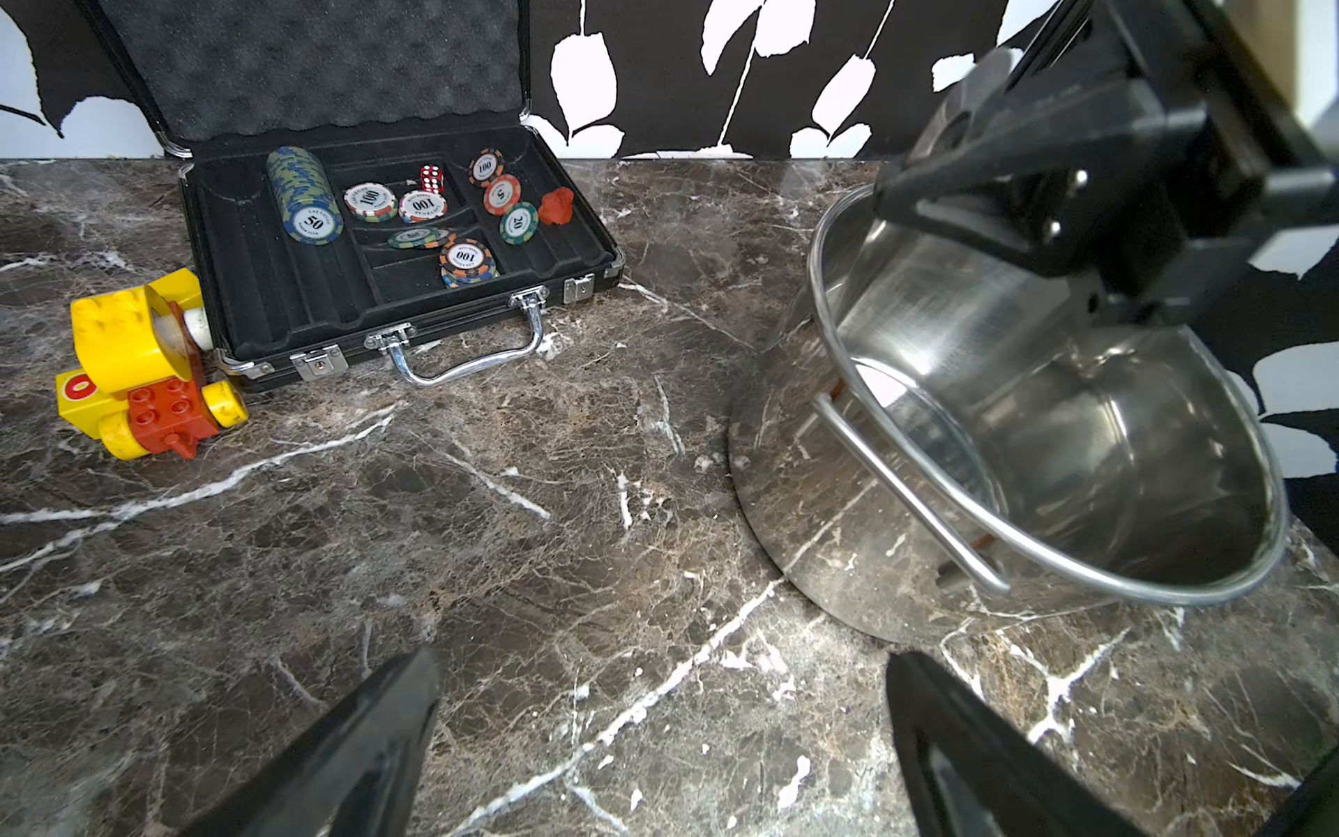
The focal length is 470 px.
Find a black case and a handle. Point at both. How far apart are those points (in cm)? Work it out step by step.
Black case: pixel (388, 85), depth ≈ 40.9 cm
Handle: pixel (964, 556), depth ≈ 18.6 cm
Offset in the image plane ≈ 47.8 cm
Depth offset = 40.9 - 18.6 = 22.3 cm
Distance = √(offset in the image plane² + depth offset²) = √(47.8² + 22.3²) = 52.7 cm
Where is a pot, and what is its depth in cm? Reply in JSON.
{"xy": [987, 457], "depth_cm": 40.5}
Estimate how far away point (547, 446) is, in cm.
34.7
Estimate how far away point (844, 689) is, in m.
0.304
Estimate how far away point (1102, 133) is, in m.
0.148
